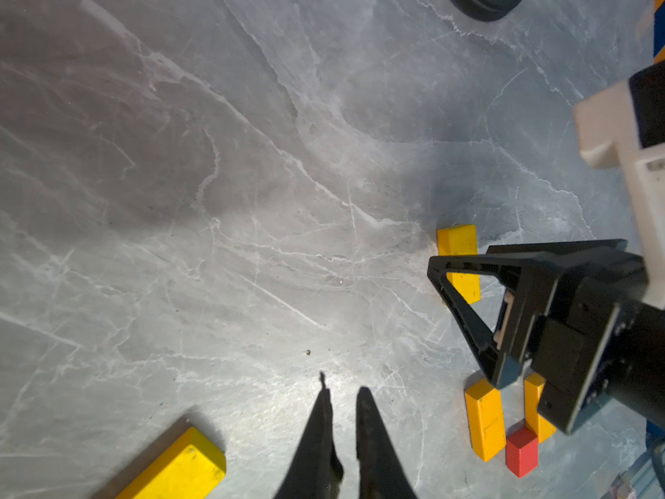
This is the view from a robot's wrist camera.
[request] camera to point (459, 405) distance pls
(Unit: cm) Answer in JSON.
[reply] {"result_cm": 24.9}
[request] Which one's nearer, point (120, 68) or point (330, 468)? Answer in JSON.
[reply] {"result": "point (330, 468)"}
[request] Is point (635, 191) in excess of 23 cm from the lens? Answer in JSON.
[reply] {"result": false}
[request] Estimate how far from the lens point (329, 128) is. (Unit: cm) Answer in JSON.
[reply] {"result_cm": 18.0}
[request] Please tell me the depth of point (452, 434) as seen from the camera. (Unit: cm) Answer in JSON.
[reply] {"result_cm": 24.8}
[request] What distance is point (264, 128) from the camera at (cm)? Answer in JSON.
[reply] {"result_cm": 16.6}
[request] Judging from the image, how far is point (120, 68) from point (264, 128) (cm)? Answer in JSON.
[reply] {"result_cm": 6.9}
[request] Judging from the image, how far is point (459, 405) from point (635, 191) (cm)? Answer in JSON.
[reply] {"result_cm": 20.9}
